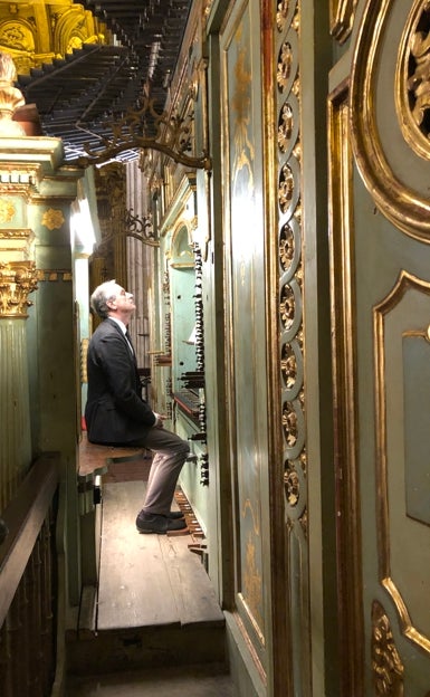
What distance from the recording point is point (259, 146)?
242 centimetres

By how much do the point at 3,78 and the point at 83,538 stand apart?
8.15ft

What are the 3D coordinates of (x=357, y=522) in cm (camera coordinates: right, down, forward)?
(34, 42, 159)

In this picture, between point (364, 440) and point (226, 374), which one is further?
point (226, 374)

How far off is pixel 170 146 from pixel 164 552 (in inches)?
100

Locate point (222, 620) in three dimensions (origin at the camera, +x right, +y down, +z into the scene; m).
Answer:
(0.04, 1.39, 3.40)

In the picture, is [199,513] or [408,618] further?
[199,513]

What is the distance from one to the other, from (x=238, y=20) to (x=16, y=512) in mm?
2223

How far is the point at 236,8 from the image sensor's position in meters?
2.92

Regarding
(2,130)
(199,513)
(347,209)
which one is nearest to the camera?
(347,209)

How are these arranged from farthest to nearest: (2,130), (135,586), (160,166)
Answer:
1. (160,166)
2. (135,586)
3. (2,130)

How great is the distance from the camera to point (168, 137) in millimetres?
6035

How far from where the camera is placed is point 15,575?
1.73 meters

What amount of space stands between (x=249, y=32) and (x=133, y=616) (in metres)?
2.83

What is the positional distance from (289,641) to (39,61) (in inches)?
550

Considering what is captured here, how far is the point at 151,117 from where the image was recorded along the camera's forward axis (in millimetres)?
7129

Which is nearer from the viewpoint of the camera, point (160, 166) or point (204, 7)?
point (204, 7)

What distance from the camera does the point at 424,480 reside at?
4.15 feet

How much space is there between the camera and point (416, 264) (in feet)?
4.17

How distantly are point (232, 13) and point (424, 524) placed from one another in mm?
2558

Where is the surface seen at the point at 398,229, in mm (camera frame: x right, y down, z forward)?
(370, -240, 1339)

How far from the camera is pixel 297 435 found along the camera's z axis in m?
2.08

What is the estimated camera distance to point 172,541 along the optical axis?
4.57 meters
